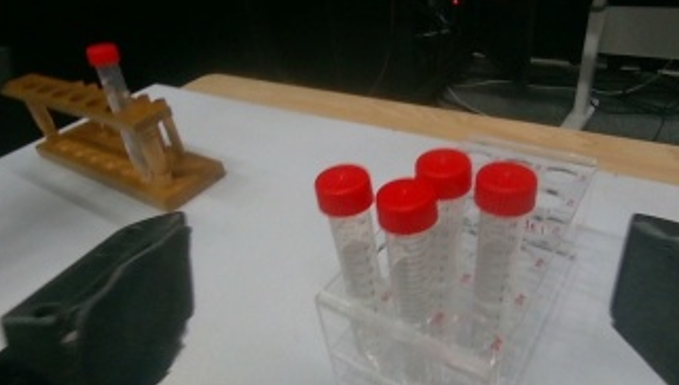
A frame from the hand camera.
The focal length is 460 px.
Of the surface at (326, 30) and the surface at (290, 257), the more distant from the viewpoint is the surface at (326, 30).
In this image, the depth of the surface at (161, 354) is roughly 8.1cm.
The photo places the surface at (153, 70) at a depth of 139.8cm.
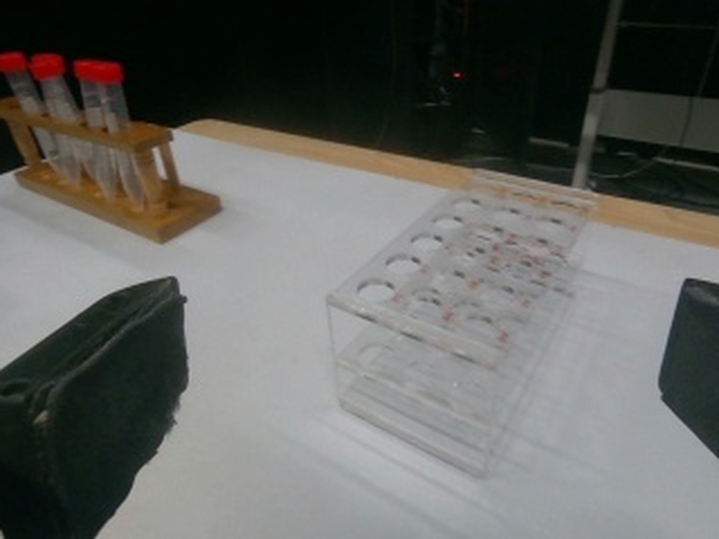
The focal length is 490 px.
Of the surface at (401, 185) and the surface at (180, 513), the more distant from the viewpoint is the surface at (401, 185).
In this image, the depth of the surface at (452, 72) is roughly 203.9cm.
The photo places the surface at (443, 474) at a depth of 21.8cm.
